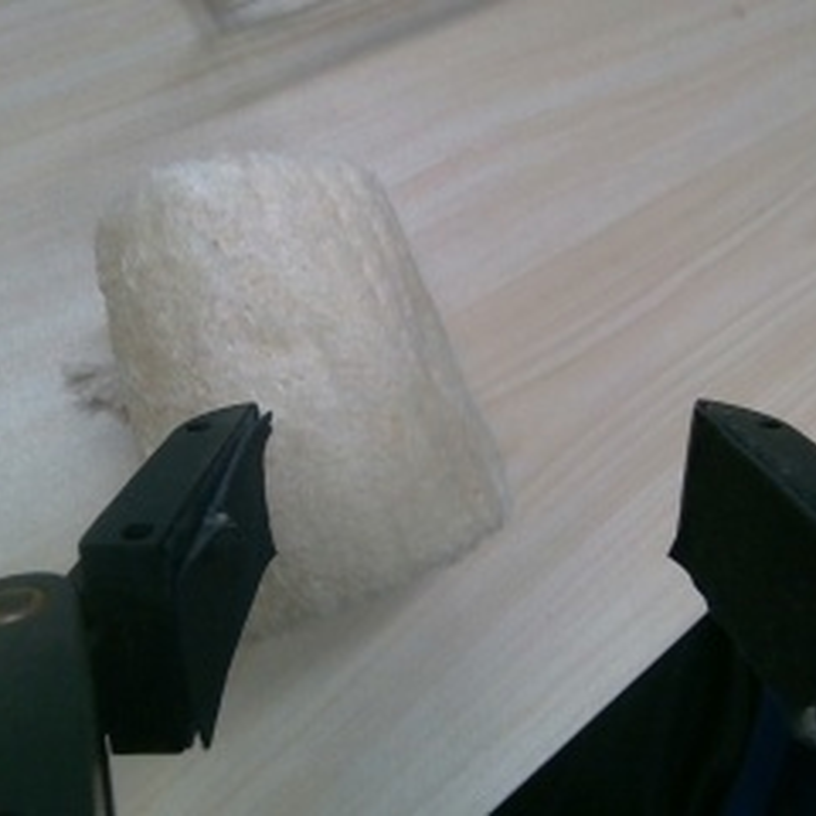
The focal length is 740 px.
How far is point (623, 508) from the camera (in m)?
0.208
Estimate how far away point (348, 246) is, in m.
0.126
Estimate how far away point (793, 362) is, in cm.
23.9
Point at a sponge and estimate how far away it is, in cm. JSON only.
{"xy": [297, 365], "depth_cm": 12.0}
